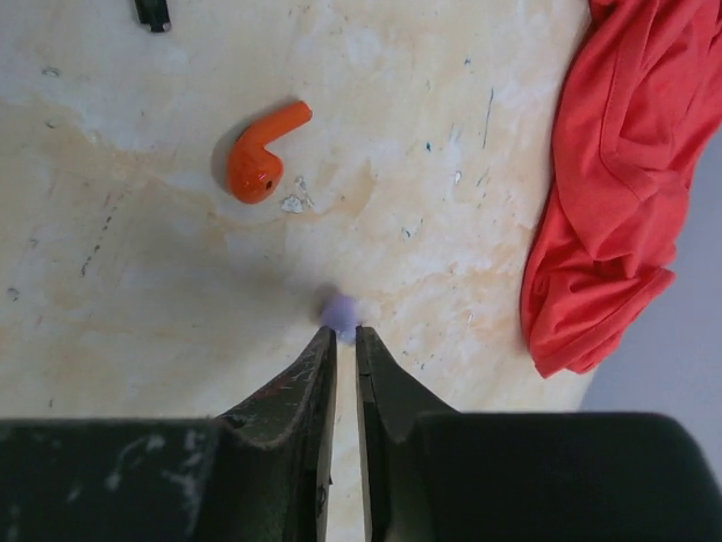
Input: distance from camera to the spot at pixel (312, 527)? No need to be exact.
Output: 7 cm.
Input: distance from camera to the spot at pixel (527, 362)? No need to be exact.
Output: 33 cm.
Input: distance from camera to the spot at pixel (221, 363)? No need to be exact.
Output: 14 cm.
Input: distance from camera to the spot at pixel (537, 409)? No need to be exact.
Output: 38 cm.
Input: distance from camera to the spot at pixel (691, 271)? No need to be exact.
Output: 50 cm.
